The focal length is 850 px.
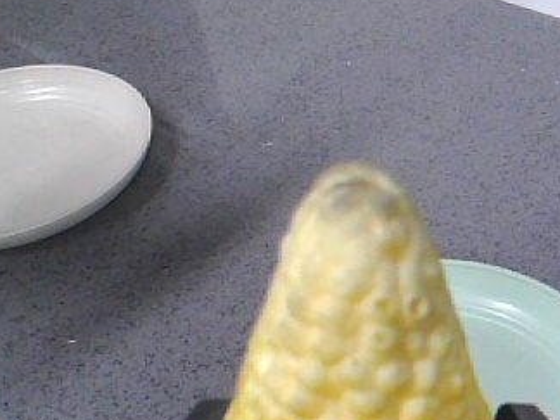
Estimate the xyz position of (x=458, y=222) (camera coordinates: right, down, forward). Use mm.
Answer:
(116, 8, 547)

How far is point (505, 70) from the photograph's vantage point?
670 mm

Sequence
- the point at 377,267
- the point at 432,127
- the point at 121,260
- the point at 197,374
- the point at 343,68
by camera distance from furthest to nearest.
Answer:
the point at 343,68 → the point at 432,127 → the point at 121,260 → the point at 197,374 → the point at 377,267

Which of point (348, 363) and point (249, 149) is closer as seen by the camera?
point (348, 363)

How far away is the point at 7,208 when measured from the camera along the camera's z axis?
606 millimetres

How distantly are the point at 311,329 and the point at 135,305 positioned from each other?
1.476 feet

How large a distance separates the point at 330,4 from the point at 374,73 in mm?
120

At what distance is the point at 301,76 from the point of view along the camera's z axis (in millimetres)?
697

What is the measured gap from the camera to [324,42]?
732 millimetres

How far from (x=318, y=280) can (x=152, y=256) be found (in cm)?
47.9

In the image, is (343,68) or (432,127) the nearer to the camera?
(432,127)

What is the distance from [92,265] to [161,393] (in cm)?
12.2

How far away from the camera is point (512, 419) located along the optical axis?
0.350ft

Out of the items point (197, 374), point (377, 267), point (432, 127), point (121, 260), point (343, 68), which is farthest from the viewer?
point (343, 68)

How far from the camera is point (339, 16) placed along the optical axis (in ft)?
2.495

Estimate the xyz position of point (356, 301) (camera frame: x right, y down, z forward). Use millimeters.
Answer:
(8, 10, 89)

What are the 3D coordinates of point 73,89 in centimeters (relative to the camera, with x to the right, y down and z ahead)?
(-15.9, -9.4, 69.1)

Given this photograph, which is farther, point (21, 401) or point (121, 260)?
point (121, 260)

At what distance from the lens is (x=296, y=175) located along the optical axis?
0.605 metres

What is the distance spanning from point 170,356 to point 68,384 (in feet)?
0.187

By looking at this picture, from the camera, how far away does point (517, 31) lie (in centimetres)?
70.9

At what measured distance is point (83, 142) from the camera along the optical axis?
65.3 centimetres

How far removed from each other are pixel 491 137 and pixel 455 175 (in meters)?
0.050
